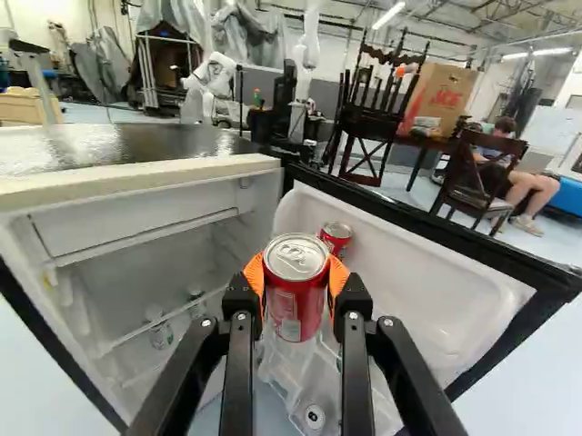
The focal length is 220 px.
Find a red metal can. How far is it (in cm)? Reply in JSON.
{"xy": [336, 233], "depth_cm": 38.0}
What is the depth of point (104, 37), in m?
5.521
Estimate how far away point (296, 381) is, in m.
0.608
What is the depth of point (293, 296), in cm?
17.3
